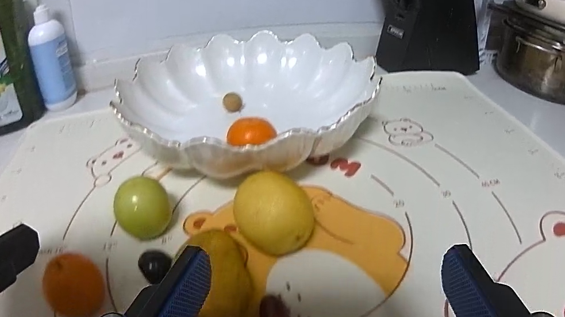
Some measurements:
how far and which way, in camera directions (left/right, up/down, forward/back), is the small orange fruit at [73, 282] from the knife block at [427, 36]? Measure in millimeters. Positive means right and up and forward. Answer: -311, -257, -332
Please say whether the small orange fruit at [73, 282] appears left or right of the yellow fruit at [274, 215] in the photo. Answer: left
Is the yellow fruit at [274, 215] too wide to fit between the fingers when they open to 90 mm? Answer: No
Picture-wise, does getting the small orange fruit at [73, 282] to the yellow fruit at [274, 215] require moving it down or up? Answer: up
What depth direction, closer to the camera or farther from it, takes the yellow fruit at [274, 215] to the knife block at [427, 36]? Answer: farther
